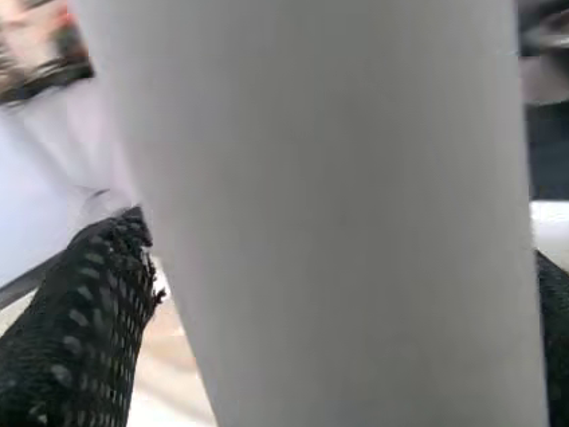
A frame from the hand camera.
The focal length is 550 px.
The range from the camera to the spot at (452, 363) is 5.3 cm.
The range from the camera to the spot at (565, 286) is 7.2 cm.
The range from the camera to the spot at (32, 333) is 6.1 cm.
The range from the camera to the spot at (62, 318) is 6.3 cm.
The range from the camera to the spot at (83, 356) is 6.2 cm.
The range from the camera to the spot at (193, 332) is 5.5 cm.
